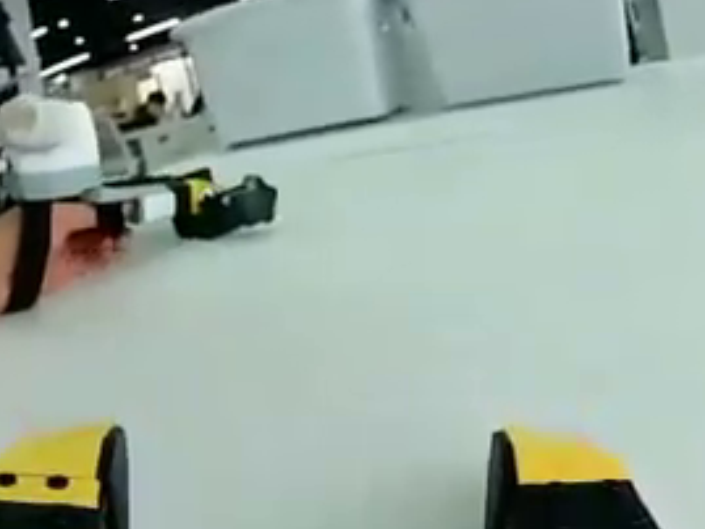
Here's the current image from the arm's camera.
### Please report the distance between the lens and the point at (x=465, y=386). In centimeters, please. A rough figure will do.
18 centimeters.

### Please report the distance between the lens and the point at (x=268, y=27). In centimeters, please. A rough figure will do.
93 centimeters.

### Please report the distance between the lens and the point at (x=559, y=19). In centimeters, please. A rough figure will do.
77 centimeters.

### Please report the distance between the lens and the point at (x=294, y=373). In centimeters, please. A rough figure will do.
21 centimeters.

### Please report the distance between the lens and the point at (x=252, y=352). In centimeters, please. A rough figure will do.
23 centimeters.

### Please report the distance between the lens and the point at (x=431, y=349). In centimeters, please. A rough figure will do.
21 centimeters.

